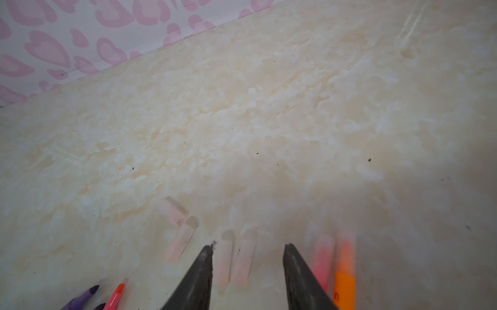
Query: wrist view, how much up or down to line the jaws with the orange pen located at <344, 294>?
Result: 0.066 meters down.
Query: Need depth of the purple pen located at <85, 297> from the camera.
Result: 0.180 meters.
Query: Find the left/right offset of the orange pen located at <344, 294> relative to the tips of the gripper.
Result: 0.078 meters to the right.
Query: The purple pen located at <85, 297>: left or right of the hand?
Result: Left.
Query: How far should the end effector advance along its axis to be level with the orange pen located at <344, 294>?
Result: 0.014 meters.
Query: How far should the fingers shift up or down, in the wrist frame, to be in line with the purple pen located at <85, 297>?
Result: 0.116 meters down.
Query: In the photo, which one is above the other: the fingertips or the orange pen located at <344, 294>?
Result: The fingertips.
